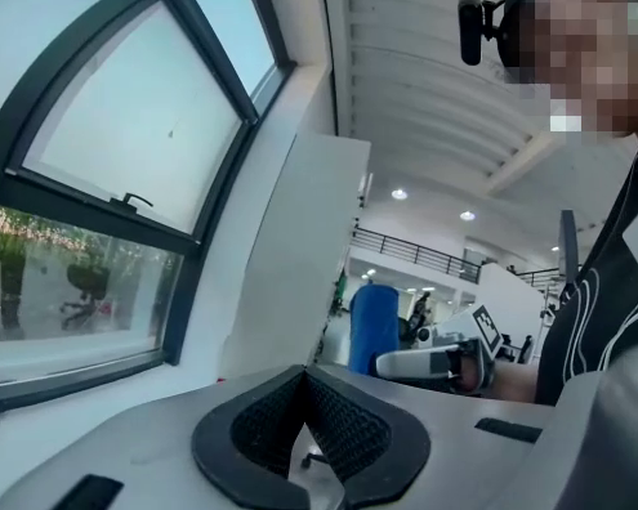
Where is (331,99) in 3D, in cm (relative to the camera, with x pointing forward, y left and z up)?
(156.9, -14.5, 143.3)

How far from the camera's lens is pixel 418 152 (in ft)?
7.146

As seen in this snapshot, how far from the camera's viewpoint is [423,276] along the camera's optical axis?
3.397 m

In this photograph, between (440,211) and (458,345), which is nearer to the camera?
(458,345)

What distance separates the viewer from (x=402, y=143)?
7.010 ft

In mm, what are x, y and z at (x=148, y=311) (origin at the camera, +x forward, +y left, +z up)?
(774, 886, -281)

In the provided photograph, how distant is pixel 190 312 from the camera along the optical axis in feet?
2.923

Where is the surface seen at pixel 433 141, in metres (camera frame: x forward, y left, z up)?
(1.926, -1.305, 1.297)

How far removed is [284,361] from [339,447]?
34.73 inches

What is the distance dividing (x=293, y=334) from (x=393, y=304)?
0.762m

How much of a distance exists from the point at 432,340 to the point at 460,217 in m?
3.484

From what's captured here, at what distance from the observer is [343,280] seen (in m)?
2.520

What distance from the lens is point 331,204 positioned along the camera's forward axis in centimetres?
95.1

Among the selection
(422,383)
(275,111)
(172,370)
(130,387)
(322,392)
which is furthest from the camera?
(275,111)

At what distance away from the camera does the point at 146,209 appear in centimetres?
61.3

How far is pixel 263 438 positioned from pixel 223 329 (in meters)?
0.976

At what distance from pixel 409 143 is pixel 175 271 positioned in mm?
2621

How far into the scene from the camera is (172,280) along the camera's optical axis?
88.6cm

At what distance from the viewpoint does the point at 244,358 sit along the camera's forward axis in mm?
843

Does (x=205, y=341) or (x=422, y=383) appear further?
(x=205, y=341)

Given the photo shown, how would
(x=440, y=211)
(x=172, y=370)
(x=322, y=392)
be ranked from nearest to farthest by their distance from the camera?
(x=322, y=392)
(x=172, y=370)
(x=440, y=211)

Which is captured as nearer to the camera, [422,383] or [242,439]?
[242,439]

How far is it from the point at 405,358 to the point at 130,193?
36.21 inches
